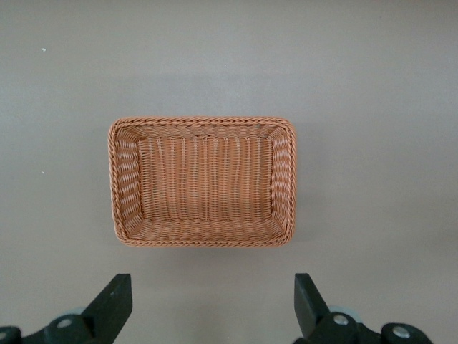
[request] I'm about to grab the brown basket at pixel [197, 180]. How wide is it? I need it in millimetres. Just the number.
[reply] 243
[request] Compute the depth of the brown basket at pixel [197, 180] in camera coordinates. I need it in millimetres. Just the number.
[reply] 574
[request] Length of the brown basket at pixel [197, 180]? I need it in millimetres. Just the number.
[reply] 342
